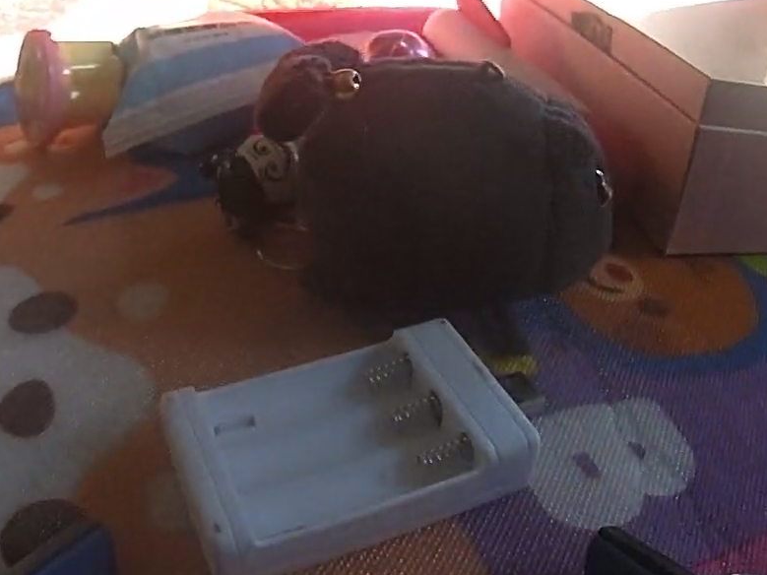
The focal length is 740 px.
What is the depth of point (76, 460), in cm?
17.4
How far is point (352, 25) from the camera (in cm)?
41.9
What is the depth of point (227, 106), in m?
0.28
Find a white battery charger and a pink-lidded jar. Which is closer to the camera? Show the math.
White battery charger: pixel (346, 449), depth ≈ 16.4 cm
Pink-lidded jar: pixel (60, 90), depth ≈ 28.5 cm
Comparison: 16.4 < 28.5
Closer: white battery charger
